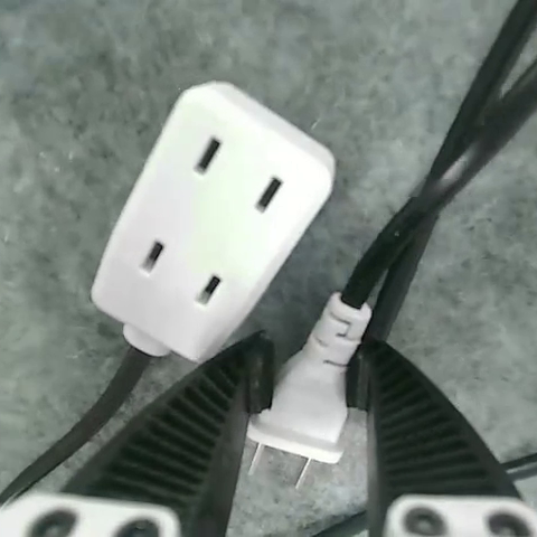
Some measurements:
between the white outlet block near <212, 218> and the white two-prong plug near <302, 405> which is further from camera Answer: The white two-prong plug.
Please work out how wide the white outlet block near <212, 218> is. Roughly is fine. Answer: 0.03 m.
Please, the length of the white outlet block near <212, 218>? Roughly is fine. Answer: 0.05 m.
